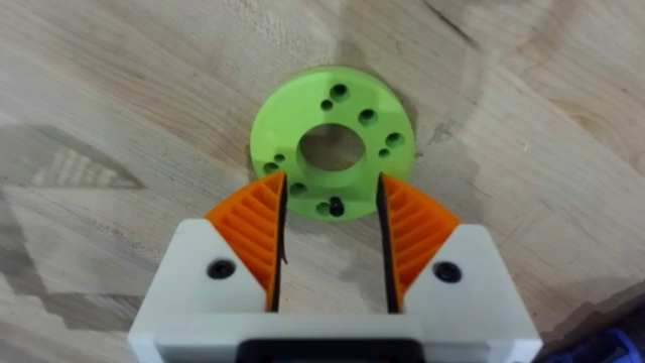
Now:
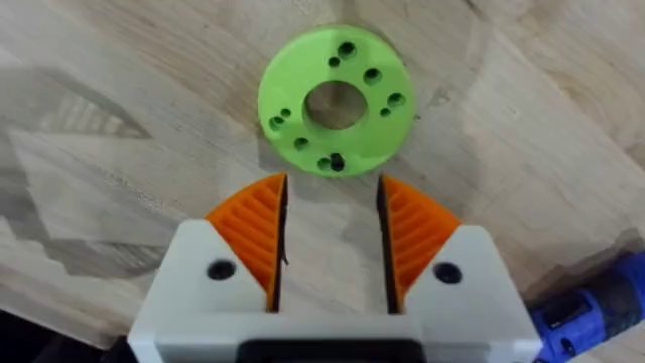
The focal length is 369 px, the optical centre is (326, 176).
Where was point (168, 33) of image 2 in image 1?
[157, 84]
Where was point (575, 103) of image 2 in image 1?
[588, 132]
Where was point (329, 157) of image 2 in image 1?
[327, 201]
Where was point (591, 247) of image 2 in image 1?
[620, 282]
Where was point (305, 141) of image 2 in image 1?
[302, 186]
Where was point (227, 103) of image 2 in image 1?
[220, 150]
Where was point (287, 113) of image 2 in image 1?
[281, 158]
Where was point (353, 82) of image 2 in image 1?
[347, 124]
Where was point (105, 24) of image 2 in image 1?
[94, 78]
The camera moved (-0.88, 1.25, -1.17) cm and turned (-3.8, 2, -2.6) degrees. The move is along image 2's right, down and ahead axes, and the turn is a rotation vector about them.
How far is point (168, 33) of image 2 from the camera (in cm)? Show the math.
Match in image 1: (157, 84)
Lens distortion: small
Without the rotation = (157, 84) rotated by (3.8, -2, 2.6) degrees = (143, 48)
Shift in x = 143 - 168 = -25 px
Pixels from centre = 143 - 326 = -183 px
Depth = (focal length * move right - pixels from centre * move ahead) / shift = (369 * (-0.88) - (-183) * (-1.17)) / (-25) = (-324.72 - 214.11) / (-25) = -538.83 / (-25) = 21.6 cm
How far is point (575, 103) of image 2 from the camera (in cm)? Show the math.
Match in image 1: (588, 132)
Lens distortion: small
Without the rotation = (588, 132) rotated by (3.8, -2, 2.6) degrees = (574, 120)
Shift in y = 120 - 103 = 17 px
Pixels from centre = 120 - 176 = -56 px
Depth = (focal length * move down - pixels from centre * move ahead) / shift = (369 * 1.25 - (-56) * (-1.17)) / 17 = (461.25 - 65.52) / 17 = 395.73 / 17 = 23.3 cm
